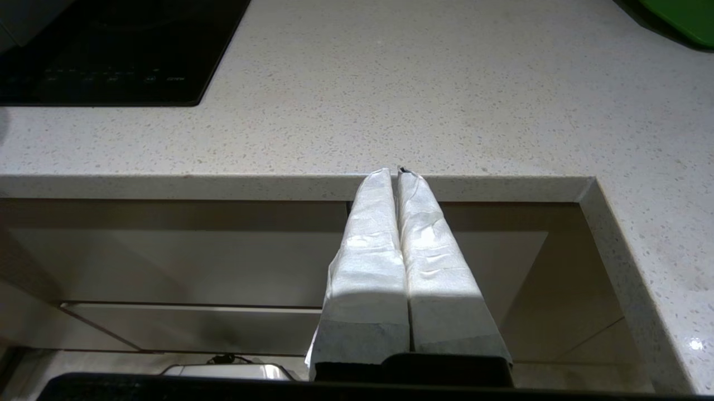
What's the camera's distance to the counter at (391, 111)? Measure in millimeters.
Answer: 340
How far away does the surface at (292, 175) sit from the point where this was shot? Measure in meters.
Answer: 0.307
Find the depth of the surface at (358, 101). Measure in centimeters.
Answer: 35.3
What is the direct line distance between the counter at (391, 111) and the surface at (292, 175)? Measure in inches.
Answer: 4.4
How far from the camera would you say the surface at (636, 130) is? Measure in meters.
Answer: 0.299
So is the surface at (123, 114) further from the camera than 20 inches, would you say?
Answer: no
